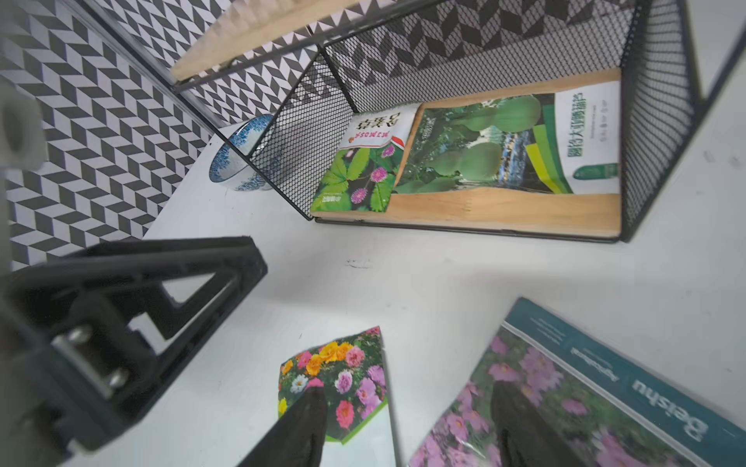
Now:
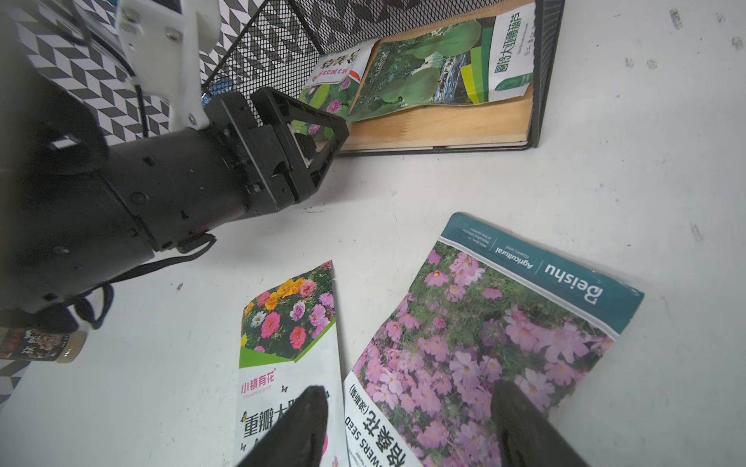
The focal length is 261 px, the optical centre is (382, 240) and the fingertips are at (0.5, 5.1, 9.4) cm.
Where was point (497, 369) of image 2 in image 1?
out of view
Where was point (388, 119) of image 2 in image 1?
[445, 194]
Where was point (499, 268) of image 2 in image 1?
[579, 375]
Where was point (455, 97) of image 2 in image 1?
[524, 178]
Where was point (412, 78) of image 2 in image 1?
[468, 152]
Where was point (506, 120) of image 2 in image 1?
[591, 212]
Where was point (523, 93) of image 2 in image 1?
[614, 185]
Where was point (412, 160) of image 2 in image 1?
[472, 236]
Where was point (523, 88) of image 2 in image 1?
[611, 181]
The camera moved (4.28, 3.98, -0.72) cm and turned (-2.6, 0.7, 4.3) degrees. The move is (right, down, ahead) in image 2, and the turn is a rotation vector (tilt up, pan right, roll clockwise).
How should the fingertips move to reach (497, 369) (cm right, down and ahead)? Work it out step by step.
In image 1: out of view, so can't triangulate
Depth ≈ 13.8 cm
Right of the camera ≈ 6.0 cm
Down from the camera ≈ 6.4 cm
From the fingertips = (right, down, depth) − fingertips = (6.0, 6.4, 13.8) − (0.5, 5.1, 9.4) = (5.5, 1.3, 4.4) cm
If I closed now, would that point be between the fingertips? no
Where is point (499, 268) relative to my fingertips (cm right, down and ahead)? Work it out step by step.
In image 1: (579, 375)
Lens distortion: small
Corrected for the turn = (579, 375) rotated by (2.6, -0.7, -4.3) degrees = (579, 345)
Shift in x = 579 − 499 = 80 px
Pixels from centre = 579 − 382 = 197 px
Depth = (focal length × move right − pixels from centre × move ahead) ÷ shift = (261 × 4.28 − 197 × (-0.72)) ÷ 80 = (1117.08 − (-141.84)) ÷ 80 = 1258.92 ÷ 80 = 15.7 cm
Right of the camera = (x − centre x) × depth ÷ focal length = (499 − 382) × 15.7 ÷ 261 = 7.0 cm
Down from the camera = (y − centre y) × depth ÷ focal length = (268 − 240) × 15.7 ÷ 261 = 1.7 cm
From the fingertips = (right, down, depth) − fingertips = (7.0, 1.7, 15.7) − (0.5, 5.1, 9.4) = (6.5, -3.4, 6.3) cm
If I closed now, would that point be between the fingertips? no
